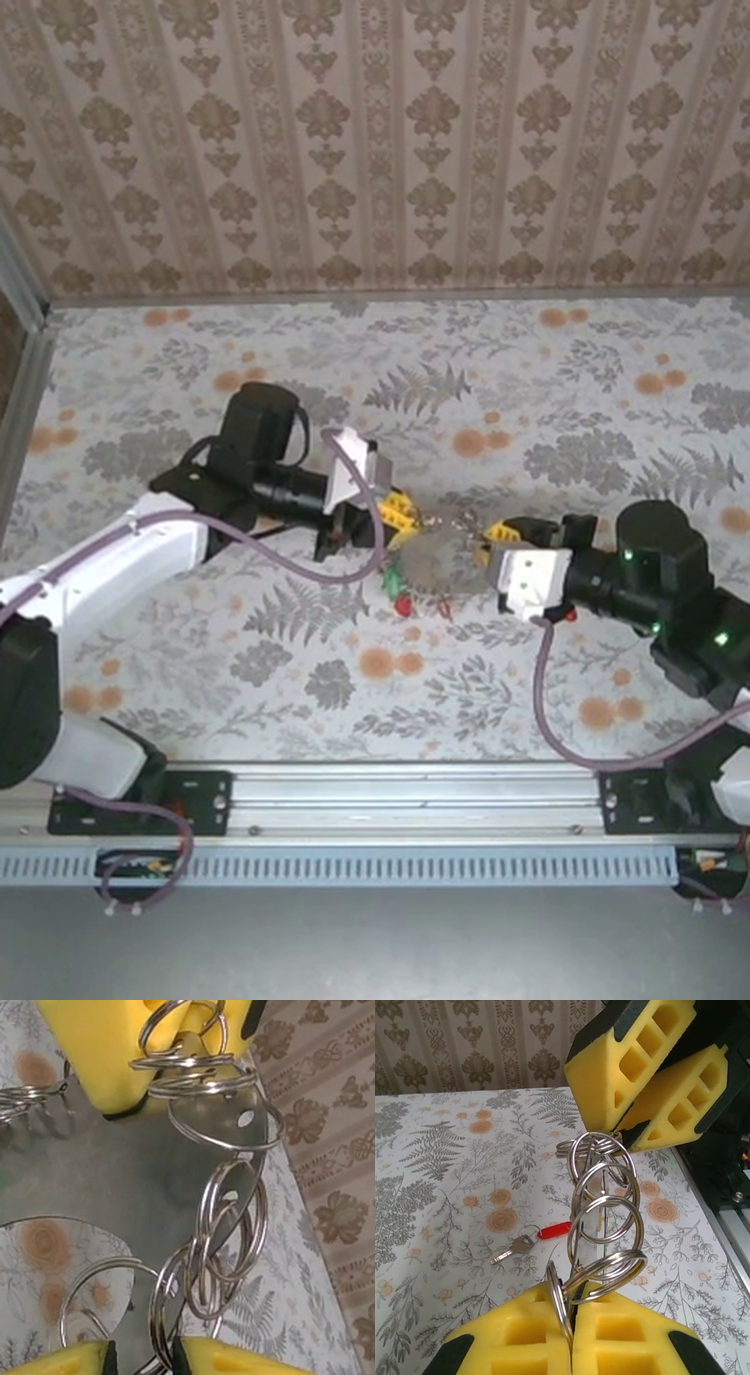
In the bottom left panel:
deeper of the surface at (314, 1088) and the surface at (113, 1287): surface at (314, 1088)
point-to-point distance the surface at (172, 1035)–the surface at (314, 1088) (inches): 25.5
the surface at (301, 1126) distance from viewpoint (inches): 29.6
